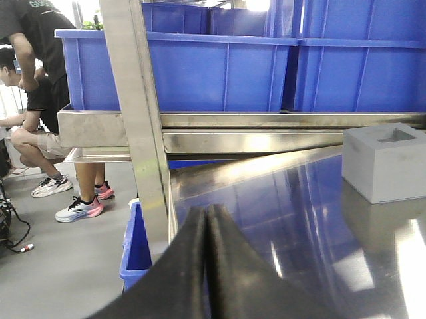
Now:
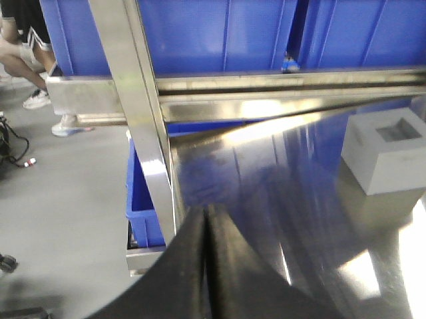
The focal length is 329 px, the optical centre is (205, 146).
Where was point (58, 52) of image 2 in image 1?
[73, 92]
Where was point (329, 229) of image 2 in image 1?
[334, 230]
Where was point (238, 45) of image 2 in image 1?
[237, 89]
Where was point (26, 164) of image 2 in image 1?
[23, 249]
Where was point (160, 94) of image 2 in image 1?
[162, 127]
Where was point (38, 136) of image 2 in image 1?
[41, 222]
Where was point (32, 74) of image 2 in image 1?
[46, 162]
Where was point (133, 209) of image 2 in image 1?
[128, 268]
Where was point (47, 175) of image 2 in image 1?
[43, 260]
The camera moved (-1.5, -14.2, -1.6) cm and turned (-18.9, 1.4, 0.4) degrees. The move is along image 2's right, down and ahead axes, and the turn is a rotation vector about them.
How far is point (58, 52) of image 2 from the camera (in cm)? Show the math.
Same point in image 1: (73, 92)
Lens distortion: small
Corrected for the turn = (73, 92) rotated by (18.9, -1.4, -0.4) degrees = (46, -31)
Shift in y = -31 - 52 = -83 px
Pixels from centre = -31 - 146 = -177 px
Depth = (focal length * move down - pixels from centre * move ahead) / shift = (329 * (-14.2) - (-177) * (-1.6)) / (-83) = (-4671.8 - 283.2) / (-83) = -4955 / (-83) = 59.7 cm
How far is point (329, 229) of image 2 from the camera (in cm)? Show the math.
Same point in image 1: (334, 230)
Lens distortion: small
Corrected for the turn = (334, 230) rotated by (18.9, -1.4, -0.4) degrees = (322, 119)
Shift in y = 119 - 229 = -110 px
Pixels from centre = 119 - 146 = -27 px
Depth = (focal length * move down - pixels from centre * move ahead) / shift = (329 * (-14.2) - (-27) * (-1.6)) / (-110) = (-4671.8 - 43.2) / (-110) = -4715 / (-110) = 42.9 cm
